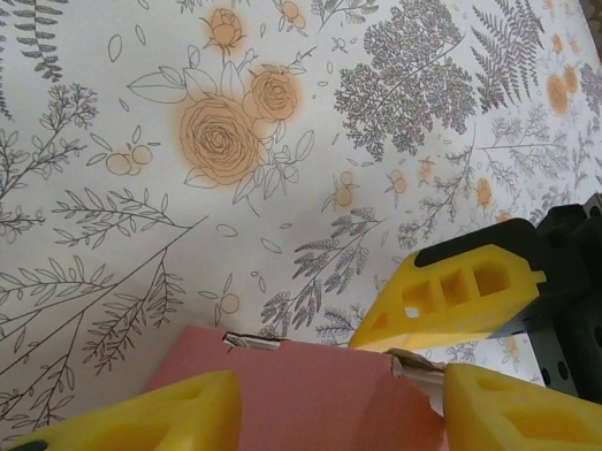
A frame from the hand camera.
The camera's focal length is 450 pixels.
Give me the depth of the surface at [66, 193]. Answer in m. I'd say 0.178m.
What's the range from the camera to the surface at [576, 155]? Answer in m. I'd say 0.432m.
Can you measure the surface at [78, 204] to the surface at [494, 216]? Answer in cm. I'd say 28.5cm.
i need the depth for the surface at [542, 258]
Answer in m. The camera is 0.130m from the surface at [542, 258].
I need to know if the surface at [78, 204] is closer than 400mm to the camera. Yes
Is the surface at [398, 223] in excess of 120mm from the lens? Yes
